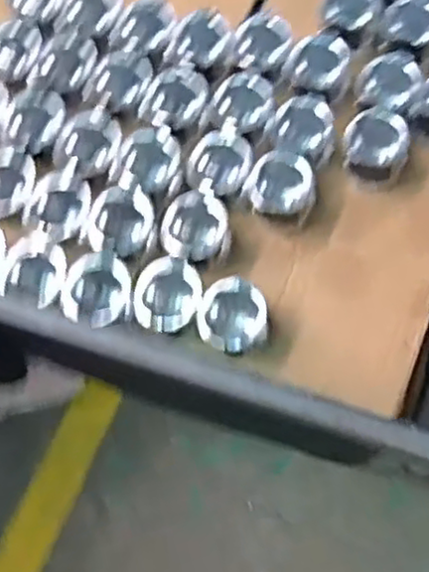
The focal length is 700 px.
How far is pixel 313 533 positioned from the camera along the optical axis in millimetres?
1154

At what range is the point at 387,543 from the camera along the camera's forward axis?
3.743 ft

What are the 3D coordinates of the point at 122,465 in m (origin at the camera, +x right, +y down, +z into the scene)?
(-0.156, 0.308, 1.214)

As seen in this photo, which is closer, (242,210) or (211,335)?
(211,335)

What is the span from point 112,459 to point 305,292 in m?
0.500

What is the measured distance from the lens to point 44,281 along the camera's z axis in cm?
91.5

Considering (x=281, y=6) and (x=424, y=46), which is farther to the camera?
(x=281, y=6)

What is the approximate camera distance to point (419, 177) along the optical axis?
96.2 centimetres

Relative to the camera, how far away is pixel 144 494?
1.196 meters

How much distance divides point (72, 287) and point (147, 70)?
335 mm

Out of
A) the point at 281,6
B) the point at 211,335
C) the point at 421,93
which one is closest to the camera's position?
the point at 211,335

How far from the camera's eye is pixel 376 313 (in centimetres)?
93.3

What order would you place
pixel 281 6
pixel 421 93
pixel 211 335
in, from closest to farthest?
pixel 211 335 → pixel 421 93 → pixel 281 6

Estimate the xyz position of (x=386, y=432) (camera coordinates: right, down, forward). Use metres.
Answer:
(0.151, 0.128, 0.595)

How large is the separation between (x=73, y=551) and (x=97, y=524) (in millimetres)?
56

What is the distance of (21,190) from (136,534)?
1.950 ft

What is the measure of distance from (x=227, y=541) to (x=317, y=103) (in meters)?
0.718

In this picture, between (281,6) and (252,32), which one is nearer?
(252,32)

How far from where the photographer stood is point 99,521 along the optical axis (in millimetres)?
1191

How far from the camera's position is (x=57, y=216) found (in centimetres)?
94.9

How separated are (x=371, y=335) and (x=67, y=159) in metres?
0.474

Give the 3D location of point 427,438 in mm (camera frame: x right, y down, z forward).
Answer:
(183, 131, 582)

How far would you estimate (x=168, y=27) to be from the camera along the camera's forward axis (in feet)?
3.350
